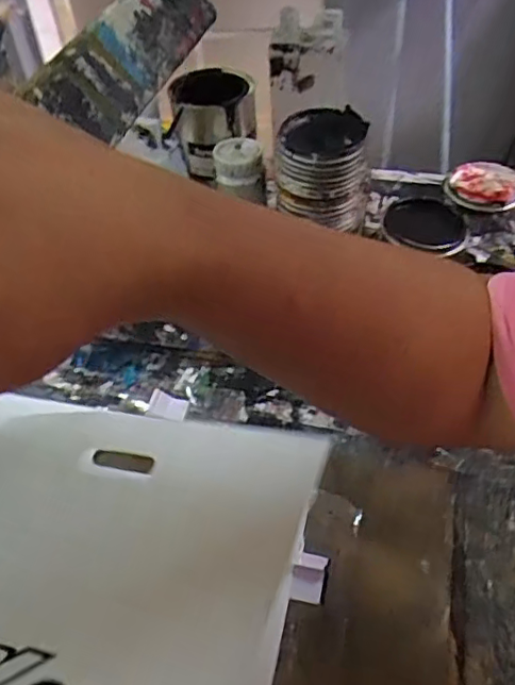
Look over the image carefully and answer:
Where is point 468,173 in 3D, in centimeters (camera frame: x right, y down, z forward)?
(29.9, -23.9, 87.4)

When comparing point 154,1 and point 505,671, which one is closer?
point 154,1

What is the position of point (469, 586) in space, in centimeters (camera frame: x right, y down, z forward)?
(16.9, 19.5, 48.7)

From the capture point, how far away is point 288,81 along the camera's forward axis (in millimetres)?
755

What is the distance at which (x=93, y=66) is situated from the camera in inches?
9.44

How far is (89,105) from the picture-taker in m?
0.23

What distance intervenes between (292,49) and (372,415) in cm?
58.8

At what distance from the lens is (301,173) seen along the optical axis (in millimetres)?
711

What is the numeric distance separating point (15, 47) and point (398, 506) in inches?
78.71

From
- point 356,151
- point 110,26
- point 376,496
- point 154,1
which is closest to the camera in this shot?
point 110,26

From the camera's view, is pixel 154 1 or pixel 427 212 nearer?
pixel 154 1

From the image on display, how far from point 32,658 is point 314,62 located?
68.8 cm

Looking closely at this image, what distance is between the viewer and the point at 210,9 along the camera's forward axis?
0.32m

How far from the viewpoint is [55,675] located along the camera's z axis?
392mm

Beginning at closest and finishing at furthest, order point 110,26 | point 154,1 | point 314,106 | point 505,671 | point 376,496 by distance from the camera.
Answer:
point 110,26 < point 154,1 < point 505,671 < point 376,496 < point 314,106

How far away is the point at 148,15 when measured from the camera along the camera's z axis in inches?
10.99

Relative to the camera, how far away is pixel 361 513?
0.55m

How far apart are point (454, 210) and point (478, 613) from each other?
1.710 ft

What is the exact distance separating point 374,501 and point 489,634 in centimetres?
13.7

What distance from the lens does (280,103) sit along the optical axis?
0.77 m

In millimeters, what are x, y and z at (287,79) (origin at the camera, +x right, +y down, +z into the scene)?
(37, -318, 750)

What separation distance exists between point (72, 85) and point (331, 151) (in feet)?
1.63

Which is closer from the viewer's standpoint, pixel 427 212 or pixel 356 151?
pixel 356 151
